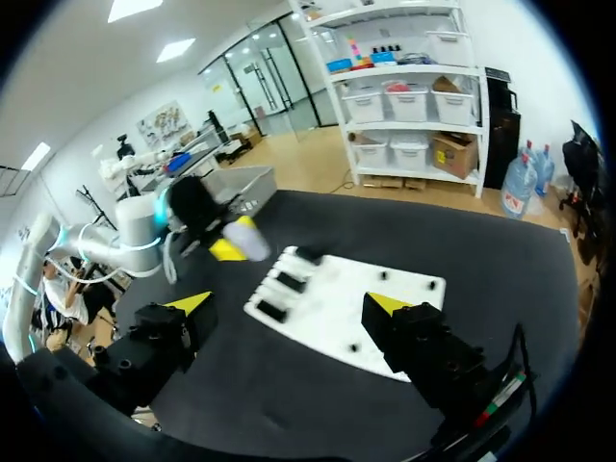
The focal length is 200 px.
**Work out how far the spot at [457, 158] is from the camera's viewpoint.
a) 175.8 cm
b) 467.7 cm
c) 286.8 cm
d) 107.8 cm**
d

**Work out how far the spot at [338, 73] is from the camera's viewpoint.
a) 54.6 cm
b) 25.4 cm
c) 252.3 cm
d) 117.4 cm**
d

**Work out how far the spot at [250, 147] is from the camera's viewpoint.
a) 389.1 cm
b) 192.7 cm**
a

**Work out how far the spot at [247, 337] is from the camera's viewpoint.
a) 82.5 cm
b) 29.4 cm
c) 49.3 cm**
b

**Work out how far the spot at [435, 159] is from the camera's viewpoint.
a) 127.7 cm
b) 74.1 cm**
a

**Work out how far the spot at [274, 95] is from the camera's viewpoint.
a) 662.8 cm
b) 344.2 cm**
b

